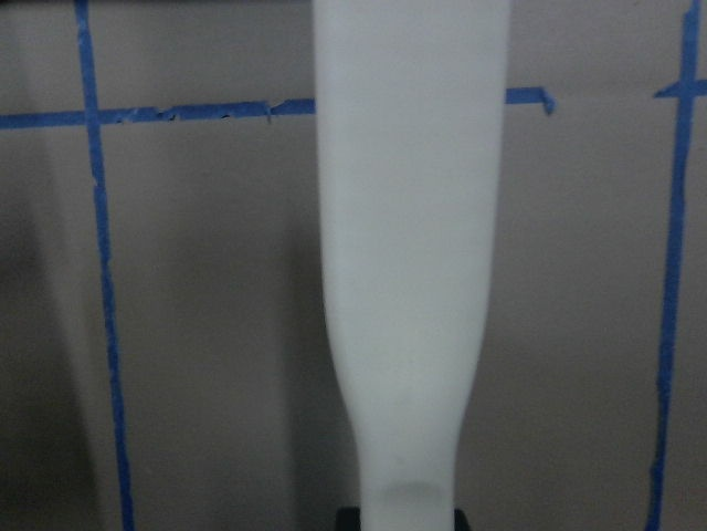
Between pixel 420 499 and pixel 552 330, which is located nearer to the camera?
pixel 420 499

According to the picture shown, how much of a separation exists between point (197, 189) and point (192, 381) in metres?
0.15

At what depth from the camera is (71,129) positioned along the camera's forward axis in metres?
0.37

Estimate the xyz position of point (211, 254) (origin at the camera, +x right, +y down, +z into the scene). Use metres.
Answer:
(-0.106, -0.007, 0.378)

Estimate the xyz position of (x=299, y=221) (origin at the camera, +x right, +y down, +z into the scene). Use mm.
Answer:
(-40, -31, 372)

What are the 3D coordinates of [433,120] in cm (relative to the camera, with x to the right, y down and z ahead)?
(1.7, -3.1, 11.1)

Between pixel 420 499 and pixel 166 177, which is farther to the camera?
pixel 166 177

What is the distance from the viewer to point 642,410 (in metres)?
0.38

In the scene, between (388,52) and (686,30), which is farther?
(686,30)

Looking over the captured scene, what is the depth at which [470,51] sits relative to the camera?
0.11m

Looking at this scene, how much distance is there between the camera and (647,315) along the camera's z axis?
14.43 inches

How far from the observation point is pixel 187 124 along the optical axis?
365 mm

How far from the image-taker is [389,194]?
0.375 ft

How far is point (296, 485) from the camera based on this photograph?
40.1 cm

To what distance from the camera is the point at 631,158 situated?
0.35 m

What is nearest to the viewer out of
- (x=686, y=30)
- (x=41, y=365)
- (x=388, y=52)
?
(x=388, y=52)

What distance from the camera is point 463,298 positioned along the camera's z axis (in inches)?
4.74

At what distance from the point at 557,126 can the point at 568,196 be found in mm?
49

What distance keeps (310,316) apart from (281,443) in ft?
0.34

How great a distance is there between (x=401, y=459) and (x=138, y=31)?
35.1 cm

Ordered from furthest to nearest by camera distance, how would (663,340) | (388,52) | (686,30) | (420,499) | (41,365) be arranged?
(41,365)
(663,340)
(686,30)
(420,499)
(388,52)

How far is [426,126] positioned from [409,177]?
1.1 cm

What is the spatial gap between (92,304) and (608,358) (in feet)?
1.27
